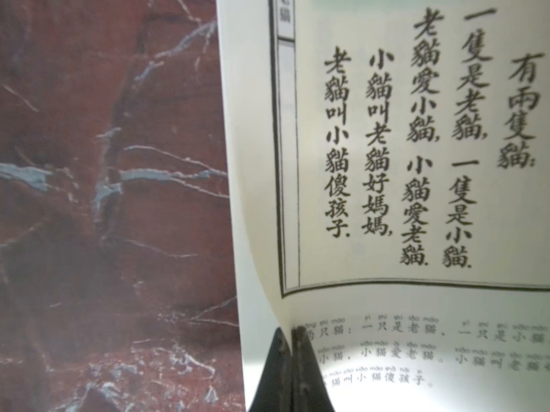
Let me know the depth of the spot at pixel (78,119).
10.2 cm
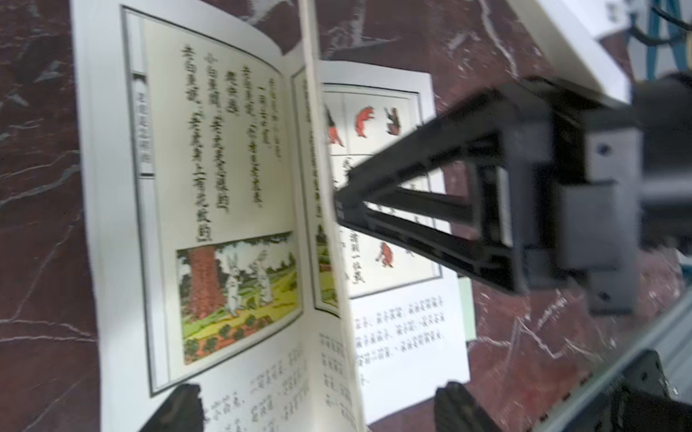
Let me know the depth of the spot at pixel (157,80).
22.5 cm
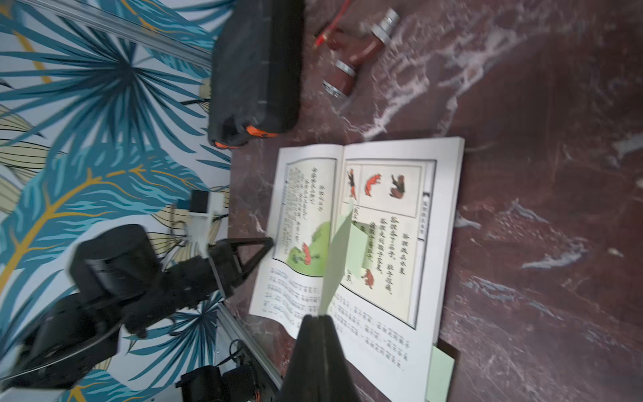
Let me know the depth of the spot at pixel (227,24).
52.8 cm
